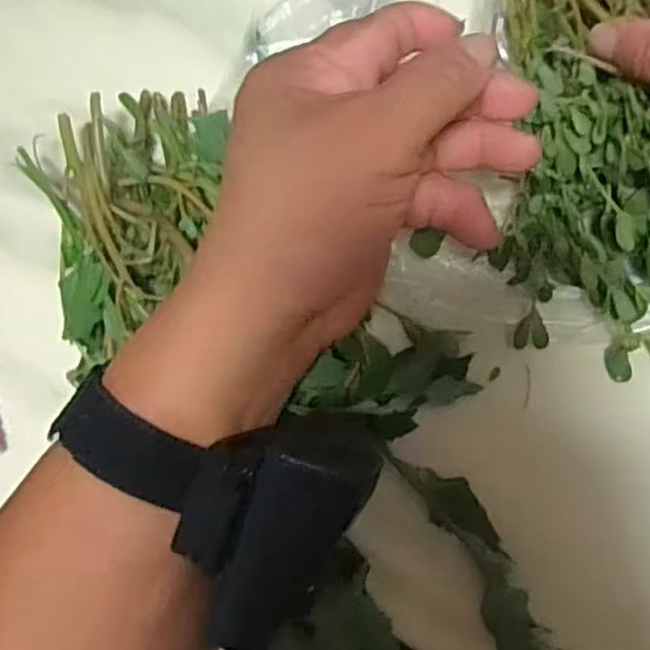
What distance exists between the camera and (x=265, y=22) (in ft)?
1.121

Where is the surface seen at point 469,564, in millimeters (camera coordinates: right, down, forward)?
(59, 94, 279)

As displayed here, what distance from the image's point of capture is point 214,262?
21.8cm

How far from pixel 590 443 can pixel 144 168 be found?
0.752 feet

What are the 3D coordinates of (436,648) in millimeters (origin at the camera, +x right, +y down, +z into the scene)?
(45, 124, 278)

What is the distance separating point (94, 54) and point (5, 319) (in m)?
0.145

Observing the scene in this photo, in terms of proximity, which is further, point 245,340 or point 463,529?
point 463,529

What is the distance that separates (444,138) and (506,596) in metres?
0.181

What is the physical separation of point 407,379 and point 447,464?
0.155ft

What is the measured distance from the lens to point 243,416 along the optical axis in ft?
0.751

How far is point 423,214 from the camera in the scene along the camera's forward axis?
27.4cm

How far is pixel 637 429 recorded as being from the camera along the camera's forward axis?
289 millimetres

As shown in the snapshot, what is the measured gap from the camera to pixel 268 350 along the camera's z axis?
22.0 cm

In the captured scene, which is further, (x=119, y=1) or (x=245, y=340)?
(x=119, y=1)

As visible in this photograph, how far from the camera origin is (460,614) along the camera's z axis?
0.909ft

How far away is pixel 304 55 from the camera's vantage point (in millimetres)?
223

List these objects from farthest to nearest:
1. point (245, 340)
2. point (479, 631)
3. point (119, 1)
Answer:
point (119, 1)
point (479, 631)
point (245, 340)

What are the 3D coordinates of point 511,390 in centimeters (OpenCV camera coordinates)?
(8.3, 2.8, 29.8)

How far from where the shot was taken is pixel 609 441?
290 mm

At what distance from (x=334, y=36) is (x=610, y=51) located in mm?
128

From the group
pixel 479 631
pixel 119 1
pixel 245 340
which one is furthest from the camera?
pixel 119 1
